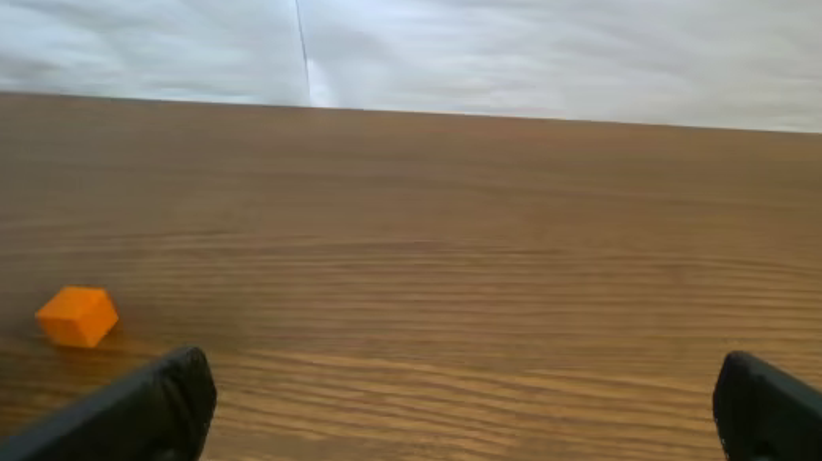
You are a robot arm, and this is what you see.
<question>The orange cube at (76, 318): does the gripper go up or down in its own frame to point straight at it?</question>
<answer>down</answer>
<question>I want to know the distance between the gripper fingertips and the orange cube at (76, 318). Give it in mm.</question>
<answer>316 mm</answer>
